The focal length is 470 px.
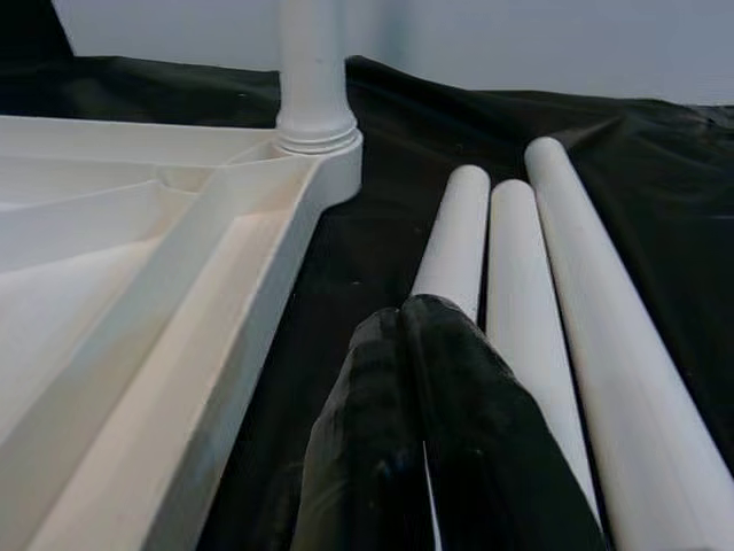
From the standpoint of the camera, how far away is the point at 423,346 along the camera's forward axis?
0.075 metres

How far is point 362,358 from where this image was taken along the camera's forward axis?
75 millimetres

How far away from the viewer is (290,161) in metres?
0.276

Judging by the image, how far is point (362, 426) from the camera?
2.48 inches

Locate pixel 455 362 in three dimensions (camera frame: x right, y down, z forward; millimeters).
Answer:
(13, 14, 70)

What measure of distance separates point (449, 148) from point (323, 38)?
0.156 meters

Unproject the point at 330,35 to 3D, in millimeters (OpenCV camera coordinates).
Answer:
(-21, -134, 265)

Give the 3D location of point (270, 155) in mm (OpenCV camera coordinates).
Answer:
(-60, -70, 285)

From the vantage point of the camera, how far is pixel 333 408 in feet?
0.222

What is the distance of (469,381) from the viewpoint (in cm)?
6.6

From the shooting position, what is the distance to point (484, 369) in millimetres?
68

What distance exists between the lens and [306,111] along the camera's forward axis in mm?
278

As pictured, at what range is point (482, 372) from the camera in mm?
68
